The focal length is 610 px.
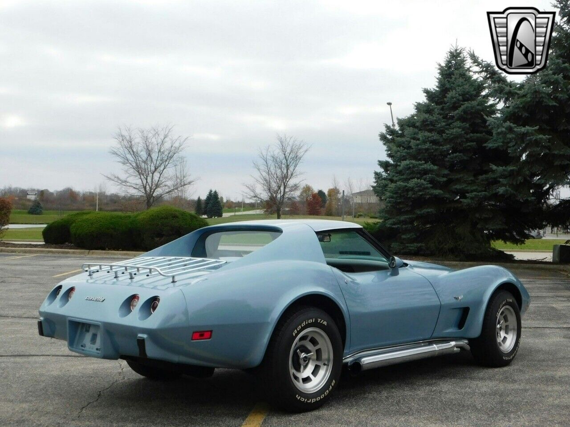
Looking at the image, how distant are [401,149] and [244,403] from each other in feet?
56.2

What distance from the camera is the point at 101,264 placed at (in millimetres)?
4941

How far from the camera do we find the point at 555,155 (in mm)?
16641

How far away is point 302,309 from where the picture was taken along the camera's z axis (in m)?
4.45

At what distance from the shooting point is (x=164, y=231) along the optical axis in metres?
21.5

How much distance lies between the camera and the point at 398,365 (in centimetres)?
596

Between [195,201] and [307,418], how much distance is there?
51.8m

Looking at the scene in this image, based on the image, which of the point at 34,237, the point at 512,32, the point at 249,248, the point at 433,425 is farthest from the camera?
the point at 34,237

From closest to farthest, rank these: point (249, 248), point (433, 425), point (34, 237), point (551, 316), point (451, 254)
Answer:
point (433, 425) → point (249, 248) → point (551, 316) → point (451, 254) → point (34, 237)

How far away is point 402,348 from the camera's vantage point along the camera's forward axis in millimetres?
5148

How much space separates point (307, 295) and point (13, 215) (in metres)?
71.9

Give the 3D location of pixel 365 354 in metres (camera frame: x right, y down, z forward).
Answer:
(0.64, 1.12, 4.86)

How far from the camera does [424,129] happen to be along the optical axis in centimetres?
2066

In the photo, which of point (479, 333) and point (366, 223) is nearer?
point (479, 333)

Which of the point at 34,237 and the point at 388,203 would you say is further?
the point at 34,237

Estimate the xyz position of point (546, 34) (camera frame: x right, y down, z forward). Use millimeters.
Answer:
(6941, -4755, 16250)

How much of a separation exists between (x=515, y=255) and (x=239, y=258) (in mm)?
24120

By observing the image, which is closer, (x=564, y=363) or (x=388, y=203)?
(x=564, y=363)

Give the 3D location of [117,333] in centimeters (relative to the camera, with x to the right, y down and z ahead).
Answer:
(-111, 80, 406)

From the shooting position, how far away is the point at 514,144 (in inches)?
666

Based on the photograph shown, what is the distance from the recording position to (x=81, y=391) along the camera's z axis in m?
4.99

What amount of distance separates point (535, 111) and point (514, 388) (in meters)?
13.5

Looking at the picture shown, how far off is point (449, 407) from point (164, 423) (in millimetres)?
2065
